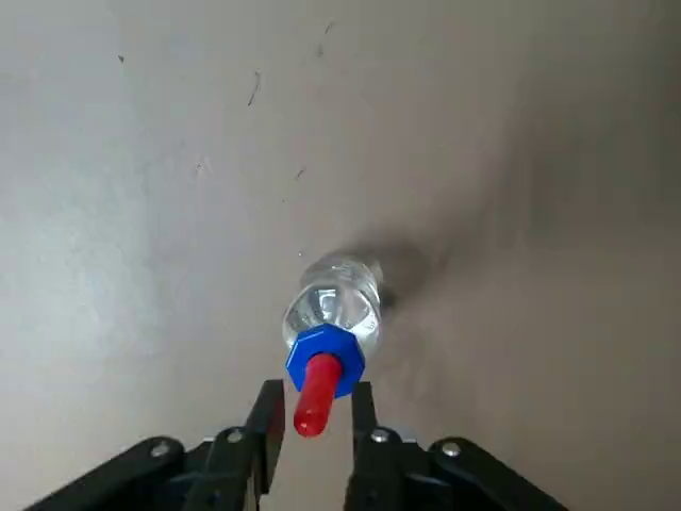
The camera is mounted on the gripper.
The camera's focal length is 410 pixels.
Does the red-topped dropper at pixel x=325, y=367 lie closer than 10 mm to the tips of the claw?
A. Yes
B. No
B
